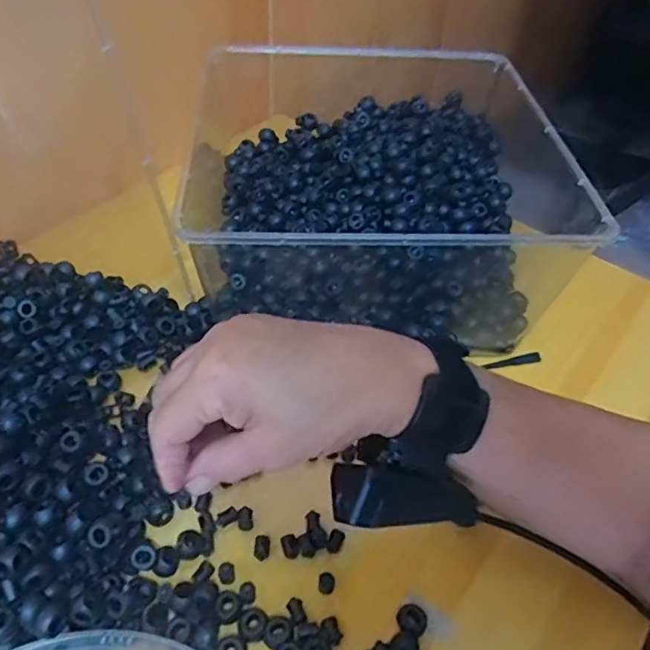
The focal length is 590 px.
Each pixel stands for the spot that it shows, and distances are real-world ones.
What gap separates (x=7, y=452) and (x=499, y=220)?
428 mm

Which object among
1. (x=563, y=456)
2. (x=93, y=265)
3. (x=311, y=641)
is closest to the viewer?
(x=563, y=456)

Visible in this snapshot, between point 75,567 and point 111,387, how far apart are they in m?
0.138

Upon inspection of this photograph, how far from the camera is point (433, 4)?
1.024m

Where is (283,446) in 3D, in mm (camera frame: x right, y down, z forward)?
(-19, 55, 266)

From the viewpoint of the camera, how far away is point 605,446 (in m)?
0.313

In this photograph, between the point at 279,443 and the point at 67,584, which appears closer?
the point at 279,443

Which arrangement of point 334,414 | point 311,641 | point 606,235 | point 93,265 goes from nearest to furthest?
point 334,414
point 311,641
point 606,235
point 93,265

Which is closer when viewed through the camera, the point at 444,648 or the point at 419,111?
the point at 444,648

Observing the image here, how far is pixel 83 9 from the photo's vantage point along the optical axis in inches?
21.91

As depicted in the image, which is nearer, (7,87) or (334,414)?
(334,414)

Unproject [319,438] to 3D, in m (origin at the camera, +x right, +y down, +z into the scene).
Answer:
(-0.002, 0.051, 0.266)

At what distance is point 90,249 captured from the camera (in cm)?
66.3

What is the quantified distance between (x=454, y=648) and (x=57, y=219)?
55.4 cm

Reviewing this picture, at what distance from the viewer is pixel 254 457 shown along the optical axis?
0.276 metres

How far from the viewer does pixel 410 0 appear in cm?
102.8

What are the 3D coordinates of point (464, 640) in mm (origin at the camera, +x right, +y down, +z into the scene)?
(84, 189, 356)

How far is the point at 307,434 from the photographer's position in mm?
265

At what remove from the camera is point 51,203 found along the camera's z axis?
0.629 m

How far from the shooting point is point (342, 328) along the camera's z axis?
29.2 cm

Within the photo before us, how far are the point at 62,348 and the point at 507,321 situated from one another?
362 mm

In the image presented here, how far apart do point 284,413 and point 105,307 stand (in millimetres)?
273

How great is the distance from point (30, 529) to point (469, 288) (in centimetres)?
37.8
